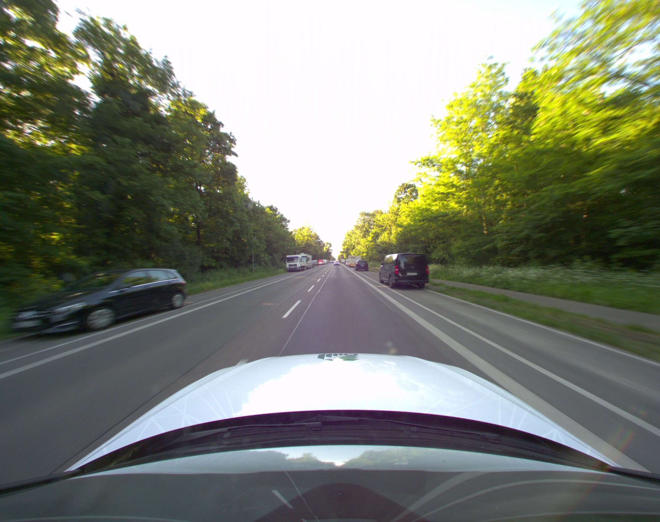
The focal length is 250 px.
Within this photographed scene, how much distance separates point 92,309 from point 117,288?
3.04 feet

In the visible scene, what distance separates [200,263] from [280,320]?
21317 millimetres

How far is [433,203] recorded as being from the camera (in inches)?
955

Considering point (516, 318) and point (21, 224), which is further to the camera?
point (21, 224)

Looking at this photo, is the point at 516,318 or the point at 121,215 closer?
the point at 516,318

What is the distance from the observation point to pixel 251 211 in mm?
37188

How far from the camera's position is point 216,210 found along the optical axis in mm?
24887

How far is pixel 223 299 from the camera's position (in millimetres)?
10952

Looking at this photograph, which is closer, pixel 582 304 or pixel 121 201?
pixel 582 304

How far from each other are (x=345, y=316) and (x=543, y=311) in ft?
19.0

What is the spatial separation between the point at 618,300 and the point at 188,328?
1236 centimetres

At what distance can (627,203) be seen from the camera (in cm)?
1096

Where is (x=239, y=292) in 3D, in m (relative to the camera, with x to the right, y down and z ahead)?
(-5.14, 1.78, 13.36)

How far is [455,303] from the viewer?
28.6 feet

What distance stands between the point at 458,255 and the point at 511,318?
45.5 feet

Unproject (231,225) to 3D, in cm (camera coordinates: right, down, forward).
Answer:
(-1034, -335, 2481)

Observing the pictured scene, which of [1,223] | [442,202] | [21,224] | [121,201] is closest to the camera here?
[1,223]

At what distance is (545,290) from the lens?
10353mm

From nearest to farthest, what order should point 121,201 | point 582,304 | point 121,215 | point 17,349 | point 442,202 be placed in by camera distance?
point 17,349
point 582,304
point 121,201
point 121,215
point 442,202

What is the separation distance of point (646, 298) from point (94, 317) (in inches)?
596

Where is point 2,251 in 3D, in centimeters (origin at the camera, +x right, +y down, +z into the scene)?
(-1559, -38, 1160)

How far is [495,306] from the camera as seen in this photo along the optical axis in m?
7.87

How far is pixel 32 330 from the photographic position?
578 cm
